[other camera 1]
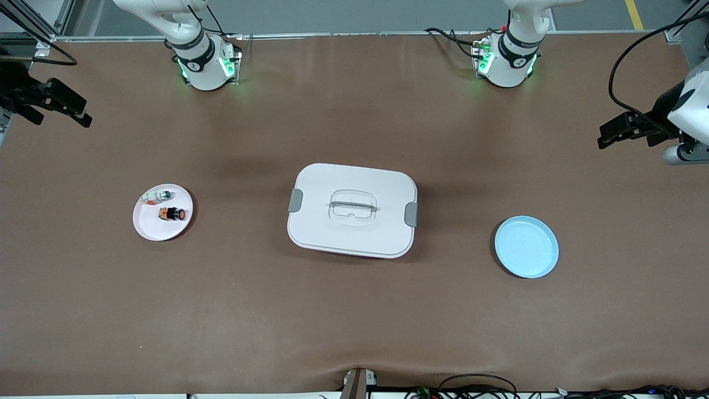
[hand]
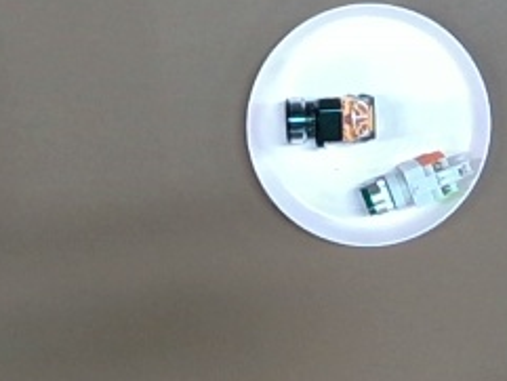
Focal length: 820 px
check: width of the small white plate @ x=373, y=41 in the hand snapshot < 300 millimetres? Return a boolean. true
